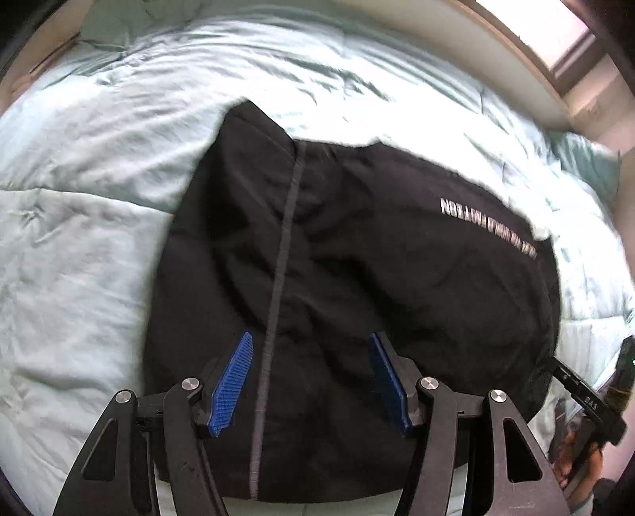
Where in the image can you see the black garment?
[356, 258]

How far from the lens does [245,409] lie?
14.6 cm

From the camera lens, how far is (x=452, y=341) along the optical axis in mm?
157

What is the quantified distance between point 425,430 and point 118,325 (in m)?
0.218

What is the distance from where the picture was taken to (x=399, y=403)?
6.7cm

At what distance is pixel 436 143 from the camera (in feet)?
1.046

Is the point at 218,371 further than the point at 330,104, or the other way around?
the point at 330,104

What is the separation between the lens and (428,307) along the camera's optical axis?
0.541 feet

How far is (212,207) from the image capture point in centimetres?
18.5

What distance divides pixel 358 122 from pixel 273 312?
269mm

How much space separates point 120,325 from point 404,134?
41.0 centimetres

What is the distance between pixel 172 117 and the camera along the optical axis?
0.205m

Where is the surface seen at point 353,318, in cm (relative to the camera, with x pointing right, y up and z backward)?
(2.9, -3.5, -17.5)

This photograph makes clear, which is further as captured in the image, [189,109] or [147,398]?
[189,109]

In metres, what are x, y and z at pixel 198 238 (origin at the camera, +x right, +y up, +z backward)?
(-0.092, 0.026, -0.181)

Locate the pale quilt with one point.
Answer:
(78, 258)

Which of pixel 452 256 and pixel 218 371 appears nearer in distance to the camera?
pixel 218 371

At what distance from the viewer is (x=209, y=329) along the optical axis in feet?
0.521

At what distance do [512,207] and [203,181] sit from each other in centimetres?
51.1
